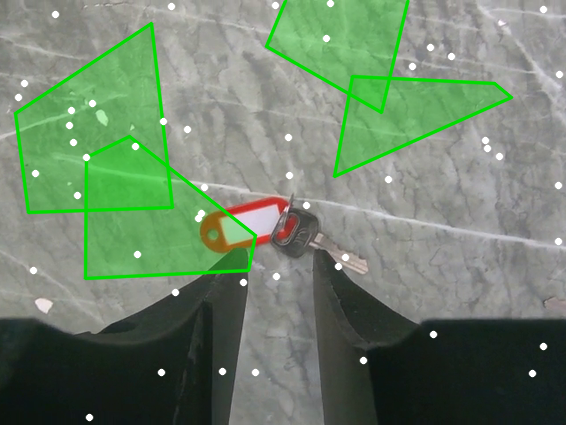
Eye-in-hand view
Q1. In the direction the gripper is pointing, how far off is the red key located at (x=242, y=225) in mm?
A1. 37

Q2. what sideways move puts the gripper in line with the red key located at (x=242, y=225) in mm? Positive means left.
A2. 20

